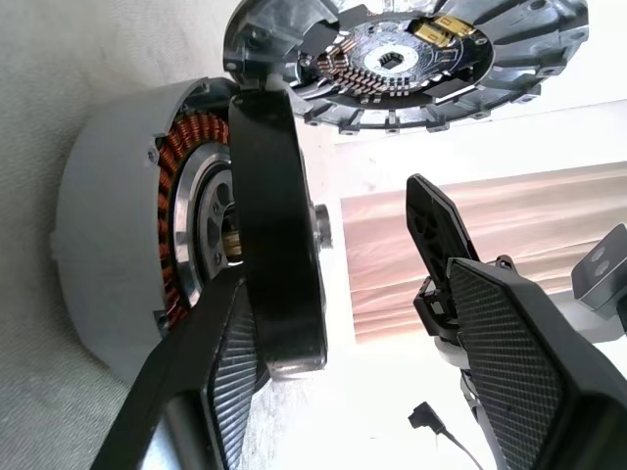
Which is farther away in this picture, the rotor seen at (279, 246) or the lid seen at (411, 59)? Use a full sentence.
Of the rotor seen at (279, 246) and the lid seen at (411, 59), the one farther from the camera is the lid.
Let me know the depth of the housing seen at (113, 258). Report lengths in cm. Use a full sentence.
From where the picture was taken, the housing seen at (113, 258) is about 7.9 cm away.
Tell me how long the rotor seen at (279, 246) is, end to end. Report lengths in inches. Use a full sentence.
In the real world, the longest dimension of the rotor seen at (279, 246) is about 2.6 in.
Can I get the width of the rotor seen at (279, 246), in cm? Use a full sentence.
The estimated width of the rotor seen at (279, 246) is 1.5 cm.
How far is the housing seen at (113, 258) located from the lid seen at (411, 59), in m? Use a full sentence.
The 3D distance between the housing seen at (113, 258) and the lid seen at (411, 59) comes to 0.092 m.
